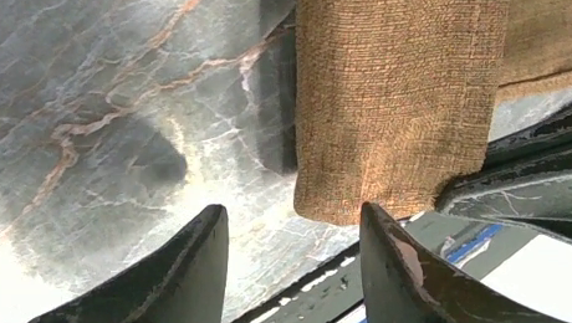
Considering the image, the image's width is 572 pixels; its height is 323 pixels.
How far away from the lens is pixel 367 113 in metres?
0.140

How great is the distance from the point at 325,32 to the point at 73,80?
0.058m

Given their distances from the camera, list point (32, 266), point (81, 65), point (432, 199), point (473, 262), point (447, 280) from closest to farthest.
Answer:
point (447, 280), point (81, 65), point (32, 266), point (432, 199), point (473, 262)

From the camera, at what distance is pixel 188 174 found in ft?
0.498

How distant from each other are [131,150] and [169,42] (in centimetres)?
3.0

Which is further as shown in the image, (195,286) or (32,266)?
(32,266)

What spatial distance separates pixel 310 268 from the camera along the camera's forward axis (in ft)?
0.726

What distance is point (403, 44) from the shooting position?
0.132 meters

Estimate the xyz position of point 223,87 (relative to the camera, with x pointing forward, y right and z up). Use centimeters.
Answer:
(14.1, -1.6, 1.9)

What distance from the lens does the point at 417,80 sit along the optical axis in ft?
0.456

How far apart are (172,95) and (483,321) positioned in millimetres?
90

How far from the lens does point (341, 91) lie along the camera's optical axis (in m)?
0.136

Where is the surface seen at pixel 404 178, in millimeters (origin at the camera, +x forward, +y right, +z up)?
(156, 35, -5)

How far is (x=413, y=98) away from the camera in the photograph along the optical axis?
0.141 meters

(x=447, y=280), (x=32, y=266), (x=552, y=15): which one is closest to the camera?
(x=447, y=280)

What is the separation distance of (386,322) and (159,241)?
8.1 cm

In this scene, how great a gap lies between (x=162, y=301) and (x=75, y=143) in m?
0.058

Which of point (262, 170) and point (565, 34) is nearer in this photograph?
point (262, 170)

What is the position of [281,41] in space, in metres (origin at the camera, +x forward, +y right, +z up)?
(0.144, -0.001, 0.032)

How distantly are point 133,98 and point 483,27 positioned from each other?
89mm

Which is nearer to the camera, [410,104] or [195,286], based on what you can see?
[195,286]

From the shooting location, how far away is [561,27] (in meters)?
0.206

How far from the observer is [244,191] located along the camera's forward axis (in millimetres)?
170
